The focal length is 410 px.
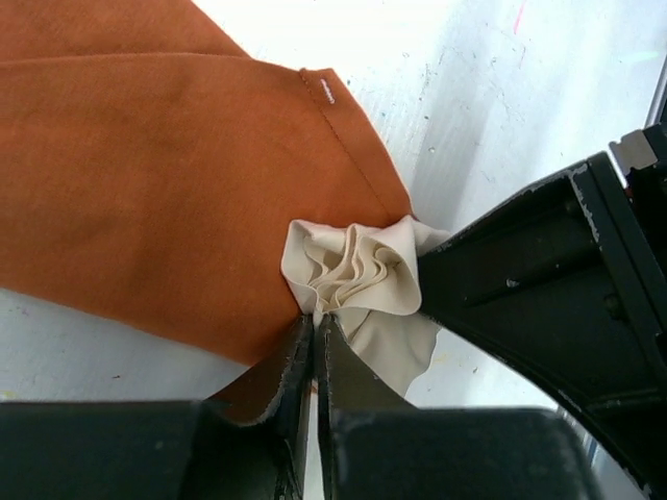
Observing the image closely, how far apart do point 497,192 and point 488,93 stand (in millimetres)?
49

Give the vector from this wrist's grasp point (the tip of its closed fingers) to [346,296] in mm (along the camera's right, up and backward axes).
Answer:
(10, 10, 9)

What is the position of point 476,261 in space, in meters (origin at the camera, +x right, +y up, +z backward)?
(0.046, -0.003, -0.138)

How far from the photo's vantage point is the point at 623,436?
0.317ft

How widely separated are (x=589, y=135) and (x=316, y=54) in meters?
0.204

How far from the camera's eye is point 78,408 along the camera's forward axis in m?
0.033

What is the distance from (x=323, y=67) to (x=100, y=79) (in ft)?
0.236

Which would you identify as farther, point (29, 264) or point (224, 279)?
point (224, 279)

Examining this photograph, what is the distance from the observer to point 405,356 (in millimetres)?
153

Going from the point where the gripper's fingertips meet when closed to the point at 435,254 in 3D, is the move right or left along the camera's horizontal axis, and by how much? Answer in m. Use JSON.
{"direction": "right", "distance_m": 0.044}

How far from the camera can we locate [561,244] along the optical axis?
4.57 inches

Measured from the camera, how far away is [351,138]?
0.474 feet

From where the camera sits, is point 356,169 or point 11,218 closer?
point 11,218

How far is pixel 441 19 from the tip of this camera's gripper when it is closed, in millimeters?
136

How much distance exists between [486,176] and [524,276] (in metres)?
0.094

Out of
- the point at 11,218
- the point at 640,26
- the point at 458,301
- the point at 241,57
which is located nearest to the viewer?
the point at 11,218

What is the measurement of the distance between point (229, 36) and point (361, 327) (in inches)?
4.09

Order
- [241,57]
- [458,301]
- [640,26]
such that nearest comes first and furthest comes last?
[241,57], [458,301], [640,26]

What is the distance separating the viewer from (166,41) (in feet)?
0.357

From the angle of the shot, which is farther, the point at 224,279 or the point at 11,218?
the point at 224,279

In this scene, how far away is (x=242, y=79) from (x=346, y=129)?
40 millimetres

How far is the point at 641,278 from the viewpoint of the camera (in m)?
0.093

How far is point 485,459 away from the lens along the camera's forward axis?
0.031 m

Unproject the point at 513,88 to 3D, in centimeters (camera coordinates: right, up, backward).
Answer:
(8.8, 8.4, -20.5)

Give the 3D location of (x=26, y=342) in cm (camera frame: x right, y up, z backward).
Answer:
(-8.2, -2.3, -10.5)

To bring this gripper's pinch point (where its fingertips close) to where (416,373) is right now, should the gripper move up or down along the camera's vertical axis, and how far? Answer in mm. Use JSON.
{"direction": "down", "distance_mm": 22}

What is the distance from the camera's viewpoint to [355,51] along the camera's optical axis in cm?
14.9
